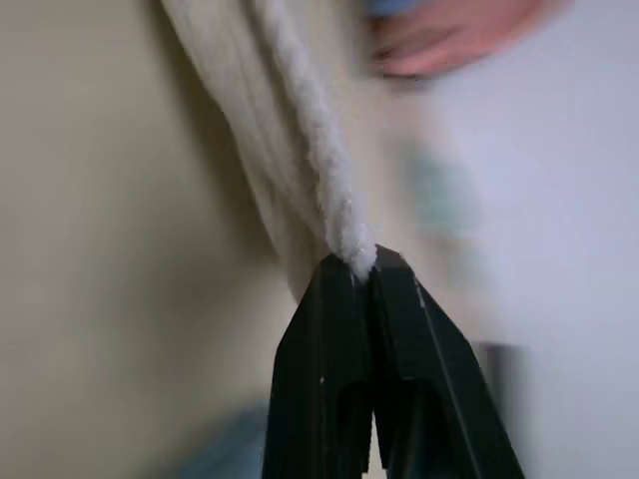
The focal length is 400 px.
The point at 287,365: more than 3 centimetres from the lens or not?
yes

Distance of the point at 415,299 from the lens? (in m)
Approximately 0.069 metres.

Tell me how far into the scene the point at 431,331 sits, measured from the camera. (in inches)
Around 2.5 inches.

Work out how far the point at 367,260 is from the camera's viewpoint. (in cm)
Its depth is about 7.7 centimetres.

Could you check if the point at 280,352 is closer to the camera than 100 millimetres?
yes

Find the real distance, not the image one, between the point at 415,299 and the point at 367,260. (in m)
approx 0.013 metres

